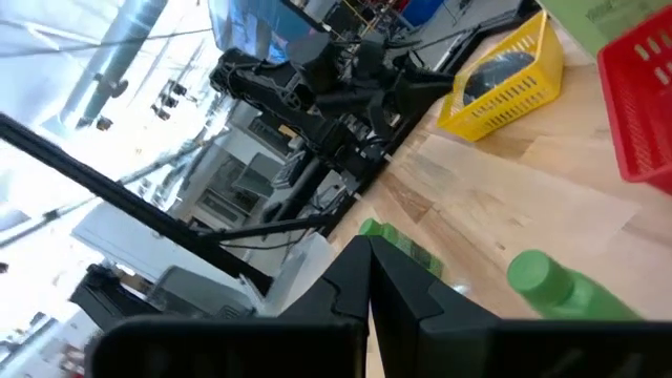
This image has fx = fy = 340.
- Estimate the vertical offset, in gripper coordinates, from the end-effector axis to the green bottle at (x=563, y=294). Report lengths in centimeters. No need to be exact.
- down by 4 cm
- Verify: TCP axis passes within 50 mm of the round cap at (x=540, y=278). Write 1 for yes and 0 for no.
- 0
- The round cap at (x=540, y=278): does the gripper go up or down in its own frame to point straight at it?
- down
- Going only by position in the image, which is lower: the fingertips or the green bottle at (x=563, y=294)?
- the green bottle at (x=563, y=294)
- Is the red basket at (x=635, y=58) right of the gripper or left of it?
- right
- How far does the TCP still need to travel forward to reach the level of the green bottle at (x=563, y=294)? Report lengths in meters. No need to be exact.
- 0.03 m
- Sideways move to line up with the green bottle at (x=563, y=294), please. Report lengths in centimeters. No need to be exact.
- right by 9 cm
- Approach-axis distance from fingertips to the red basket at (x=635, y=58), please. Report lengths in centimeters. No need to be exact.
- 19 cm
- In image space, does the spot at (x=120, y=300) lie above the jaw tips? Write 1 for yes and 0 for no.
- 0
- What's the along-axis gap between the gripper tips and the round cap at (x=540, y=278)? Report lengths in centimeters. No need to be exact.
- 3 cm
